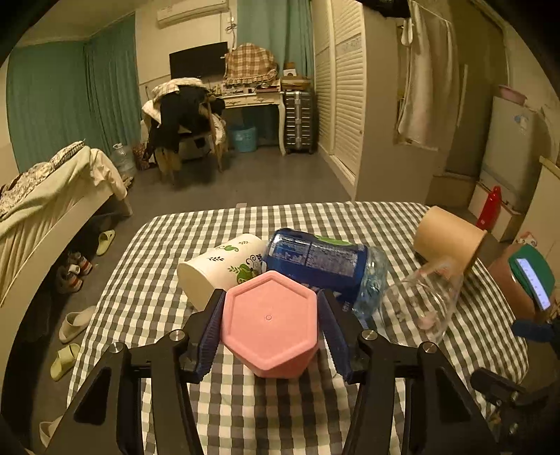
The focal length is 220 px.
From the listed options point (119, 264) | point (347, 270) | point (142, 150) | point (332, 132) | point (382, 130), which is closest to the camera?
point (347, 270)

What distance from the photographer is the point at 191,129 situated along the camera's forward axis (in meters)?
1.33

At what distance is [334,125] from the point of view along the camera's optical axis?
5.425 ft

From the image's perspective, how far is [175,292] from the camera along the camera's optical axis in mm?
228

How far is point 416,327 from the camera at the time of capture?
176mm

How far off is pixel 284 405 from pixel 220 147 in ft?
6.36

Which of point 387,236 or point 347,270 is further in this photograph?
point 387,236

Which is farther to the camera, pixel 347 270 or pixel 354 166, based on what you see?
pixel 354 166

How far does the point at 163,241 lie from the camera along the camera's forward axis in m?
0.30

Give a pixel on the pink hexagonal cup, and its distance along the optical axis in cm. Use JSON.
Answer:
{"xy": [270, 324], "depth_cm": 9.5}

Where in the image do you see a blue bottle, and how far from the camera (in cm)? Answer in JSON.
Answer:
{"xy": [322, 264], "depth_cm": 16.0}

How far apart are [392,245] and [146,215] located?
1.59 metres

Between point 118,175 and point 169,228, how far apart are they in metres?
1.32

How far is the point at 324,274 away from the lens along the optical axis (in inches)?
6.18

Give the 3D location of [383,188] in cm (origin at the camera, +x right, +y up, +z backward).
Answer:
(71.2, 33.3, -123.2)

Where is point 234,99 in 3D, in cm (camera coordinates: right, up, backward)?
(-38.2, 141.4, -181.8)

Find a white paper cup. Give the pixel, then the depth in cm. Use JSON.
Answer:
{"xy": [221, 268], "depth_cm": 17.2}

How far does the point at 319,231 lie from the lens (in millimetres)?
307

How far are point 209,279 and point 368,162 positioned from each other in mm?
1248

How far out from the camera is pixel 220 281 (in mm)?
161
